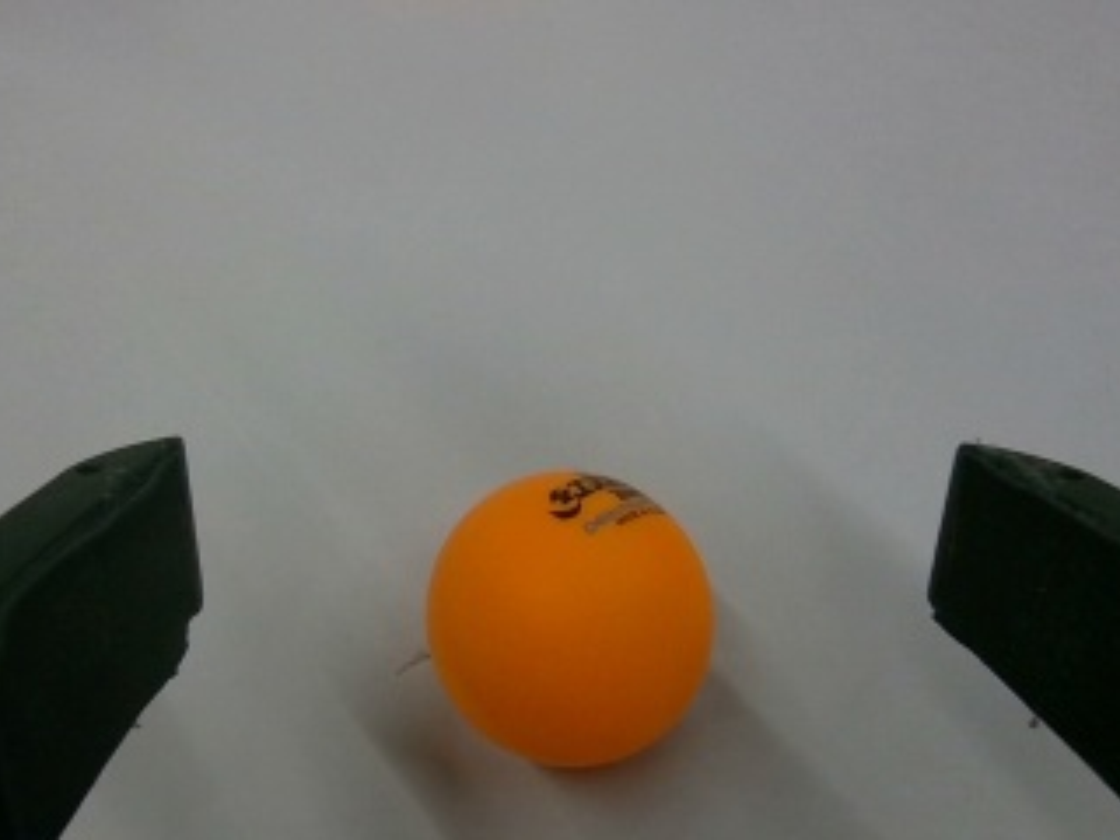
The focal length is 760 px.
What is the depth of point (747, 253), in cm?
17.2
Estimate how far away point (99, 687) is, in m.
0.067
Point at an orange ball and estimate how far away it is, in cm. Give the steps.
Position in the image: (568, 589)
Endpoints: (570, 474), (570, 764)
Span in pixels = 764 − 474 = 290 px
Actual span ≈ 3.6 cm
Depth = focal length × actual span ÷ span in pixels = 760 × 3.6 ÷ 290 = 9.4 cm
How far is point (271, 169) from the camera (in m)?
0.182
